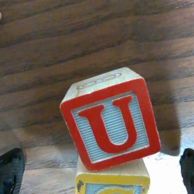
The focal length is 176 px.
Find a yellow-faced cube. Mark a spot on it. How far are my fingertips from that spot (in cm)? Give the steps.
Where the fingertips would meet: at (99, 159), depth ≈ 9.5 cm
Yellow-faced cube: at (113, 183), depth ≈ 6.8 cm
Forward = object depth − fingertip depth = 6.8 − 9.5 = -2.7 cm
Right of the fingertips ≈ 0.6 cm
Down from the fingertips ≈ 0.0 cm
Distance = √(forward² + right² + down²) = √((-2.7)² + 0.6² + 0.0²) = 2.8 cm
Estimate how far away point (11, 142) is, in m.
0.096
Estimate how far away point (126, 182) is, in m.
0.068
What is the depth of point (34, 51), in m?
0.083
